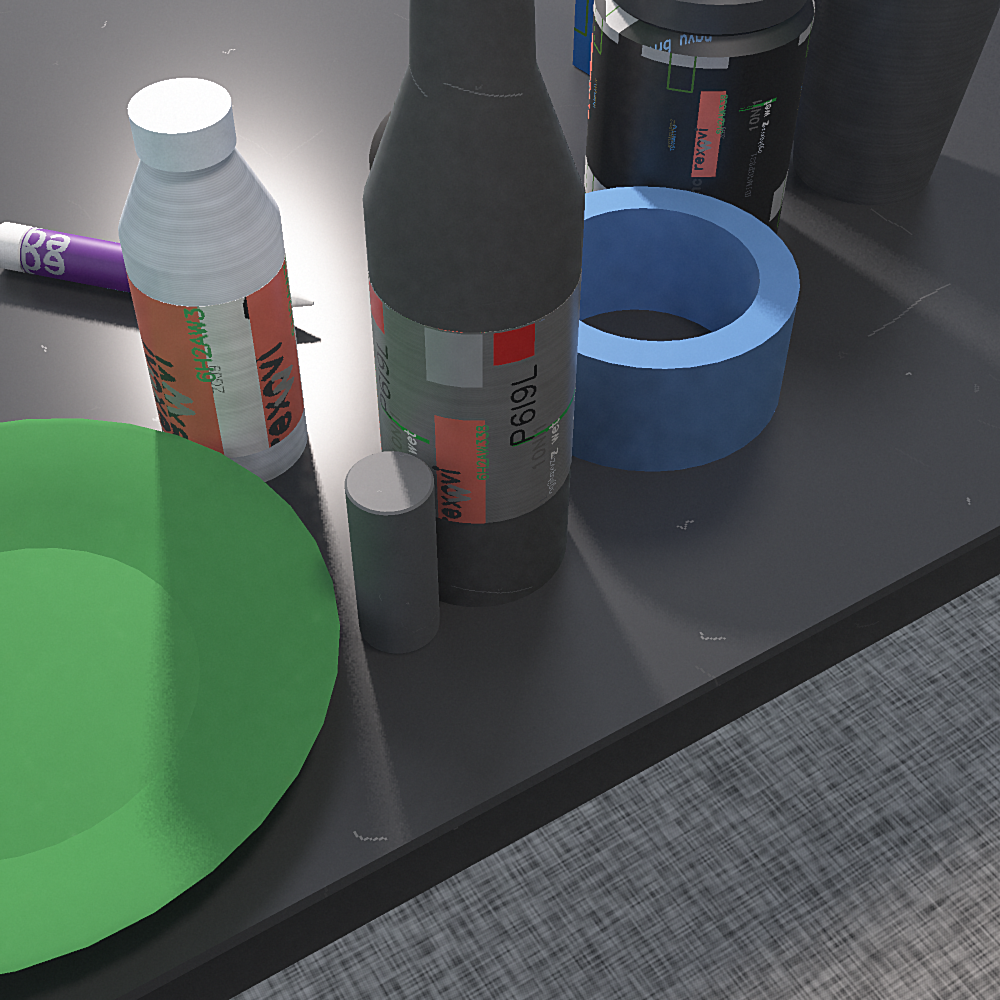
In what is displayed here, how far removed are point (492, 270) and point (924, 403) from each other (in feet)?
0.756

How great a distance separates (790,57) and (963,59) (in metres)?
0.094

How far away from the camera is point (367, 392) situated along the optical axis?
0.550 m

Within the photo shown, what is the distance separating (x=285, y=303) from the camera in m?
0.480

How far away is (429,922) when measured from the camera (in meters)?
1.216

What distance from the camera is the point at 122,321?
0.578 m

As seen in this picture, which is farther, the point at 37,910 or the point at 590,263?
the point at 590,263

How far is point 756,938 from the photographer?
1.207 metres

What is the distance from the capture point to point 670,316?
58.1cm

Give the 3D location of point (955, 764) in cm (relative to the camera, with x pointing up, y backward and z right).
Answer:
(-23.6, -132.4, 40.7)

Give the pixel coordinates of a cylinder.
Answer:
[394,550]

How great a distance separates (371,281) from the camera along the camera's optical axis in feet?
1.342

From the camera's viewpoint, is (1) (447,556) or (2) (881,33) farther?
(2) (881,33)

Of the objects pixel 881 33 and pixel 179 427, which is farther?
pixel 881 33

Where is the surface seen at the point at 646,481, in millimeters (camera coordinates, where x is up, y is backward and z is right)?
(6, -518, 51)

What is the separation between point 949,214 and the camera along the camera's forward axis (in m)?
0.628

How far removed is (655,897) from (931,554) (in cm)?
80.1

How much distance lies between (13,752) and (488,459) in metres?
0.164
